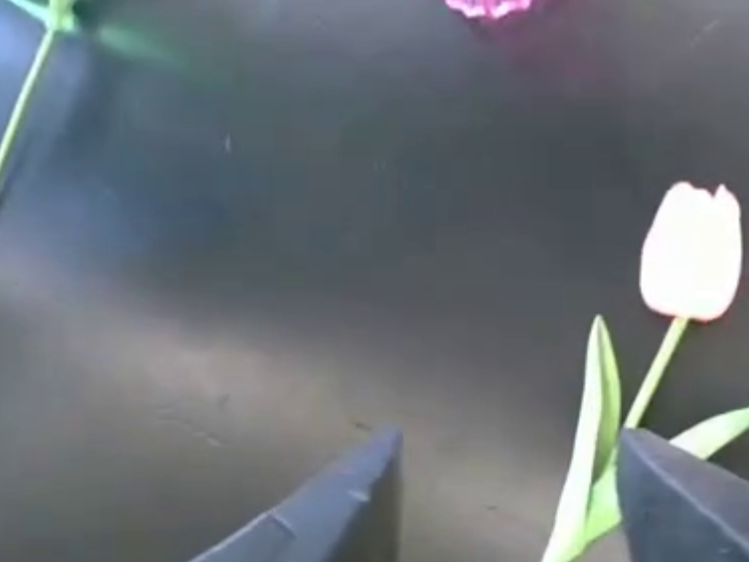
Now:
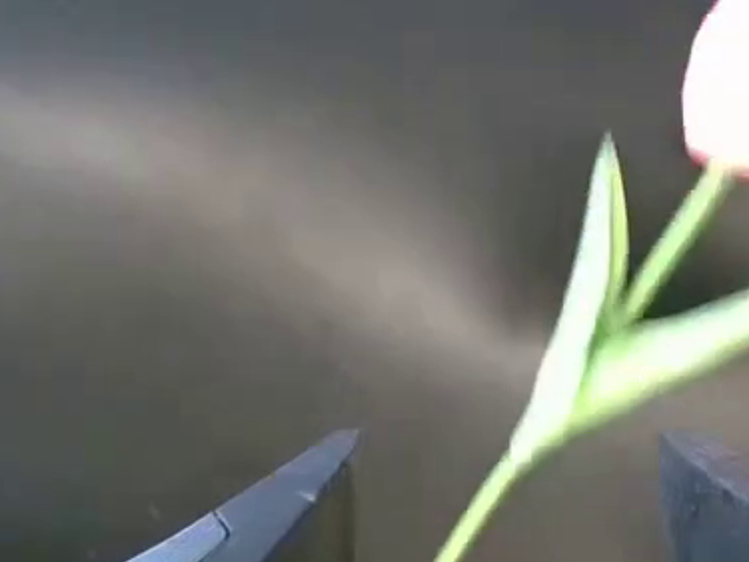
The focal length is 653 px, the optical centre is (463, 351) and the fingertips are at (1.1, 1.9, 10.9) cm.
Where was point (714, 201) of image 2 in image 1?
[676, 341]
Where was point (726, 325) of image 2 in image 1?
[697, 436]
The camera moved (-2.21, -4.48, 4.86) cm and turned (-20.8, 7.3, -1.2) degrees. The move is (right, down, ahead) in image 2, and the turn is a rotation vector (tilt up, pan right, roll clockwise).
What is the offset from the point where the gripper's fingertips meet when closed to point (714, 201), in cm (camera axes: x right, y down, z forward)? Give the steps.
Match in image 1: (676, 341)
Lens distortion: small
Without the rotation = (676, 341) rotated by (20.8, -7.3, 1.2) degrees = (601, 100)
Shift in x = 601 − 714 = -113 px
Pixels from centre = 601 − 463 = 138 px
Depth = (focal length × move right − pixels from centre × move ahead) / shift = (653 × (-2.21) − 138 × 4.86) / (-113) = (-1443.13 − 670.68) / (-113) = -2113.81 / (-113) = 18.7 cm
Right of the camera = (x − centre x) × depth / focal length = (714 − 463) × 18.7 / 653 = 7.2 cm
Down from the camera = (y − centre y) × depth / focal length = (201 − 351) × 18.7 / 653 = -4.3 cm
From the fingertips = (right, down, depth) − fingertips = (7.2, -4.3, 18.7) − (1.1, 1.9, 10.9) = (6.1, -6.2, 7.8) cm
Between the fingers? no
